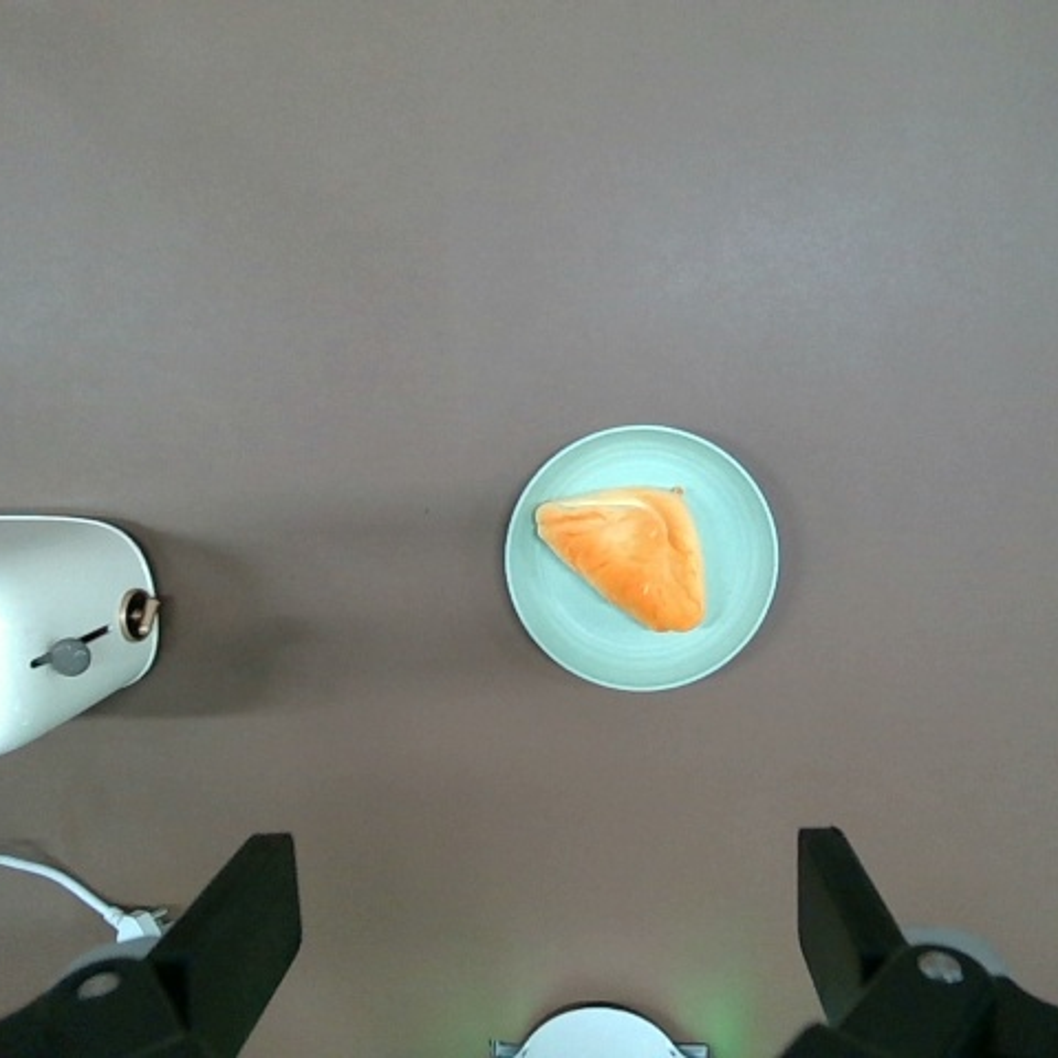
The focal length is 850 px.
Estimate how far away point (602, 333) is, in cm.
61.7
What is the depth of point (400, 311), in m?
0.618
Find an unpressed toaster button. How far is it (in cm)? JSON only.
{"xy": [69, 657], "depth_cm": 52.4}
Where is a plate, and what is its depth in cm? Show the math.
Pixel: (583, 627)
Endpoints: (508, 568), (774, 549)
Span in pixels = √((774 − 508)² + (568 − 549)²) = 267 px
Actual span ≈ 19.8 cm
Depth = focal length × actual span / span in pixels = 850 × 19.8 / 267 = 63.0 cm
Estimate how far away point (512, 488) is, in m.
0.639
